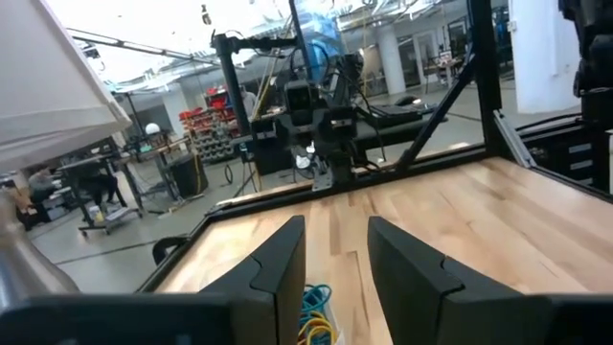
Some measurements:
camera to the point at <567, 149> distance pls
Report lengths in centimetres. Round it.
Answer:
66
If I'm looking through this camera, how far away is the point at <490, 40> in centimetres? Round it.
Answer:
65
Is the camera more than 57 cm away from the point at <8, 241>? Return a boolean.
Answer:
false
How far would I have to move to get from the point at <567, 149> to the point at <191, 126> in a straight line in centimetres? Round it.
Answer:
399
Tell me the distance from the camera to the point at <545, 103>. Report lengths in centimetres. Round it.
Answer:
317
